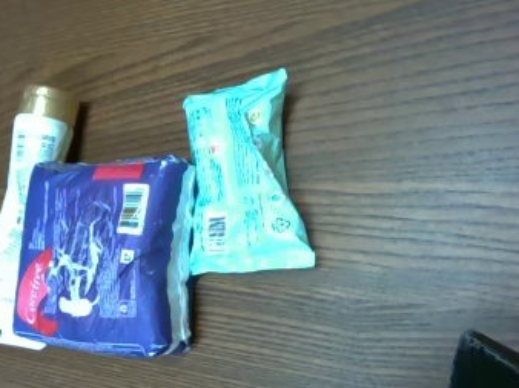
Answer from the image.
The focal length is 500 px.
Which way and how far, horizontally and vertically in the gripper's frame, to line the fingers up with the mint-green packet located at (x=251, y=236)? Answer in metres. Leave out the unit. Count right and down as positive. [0.027, 0.097]
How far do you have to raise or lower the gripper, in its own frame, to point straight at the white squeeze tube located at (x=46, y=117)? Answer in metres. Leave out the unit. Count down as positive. 0.051
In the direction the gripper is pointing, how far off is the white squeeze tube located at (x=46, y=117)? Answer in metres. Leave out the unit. 0.307
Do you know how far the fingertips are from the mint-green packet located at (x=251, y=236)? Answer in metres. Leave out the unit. 0.226
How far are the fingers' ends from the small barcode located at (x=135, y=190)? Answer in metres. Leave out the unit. 0.233
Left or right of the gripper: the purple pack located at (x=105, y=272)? left
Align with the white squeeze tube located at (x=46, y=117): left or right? left
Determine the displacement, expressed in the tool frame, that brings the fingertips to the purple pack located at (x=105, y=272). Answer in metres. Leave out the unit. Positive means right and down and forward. [-0.066, 0.117, 0.191]
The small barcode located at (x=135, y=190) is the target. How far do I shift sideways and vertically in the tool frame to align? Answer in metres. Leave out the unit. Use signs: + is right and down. [-0.047, 0.072]
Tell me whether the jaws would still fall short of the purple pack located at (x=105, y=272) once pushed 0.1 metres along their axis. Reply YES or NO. YES
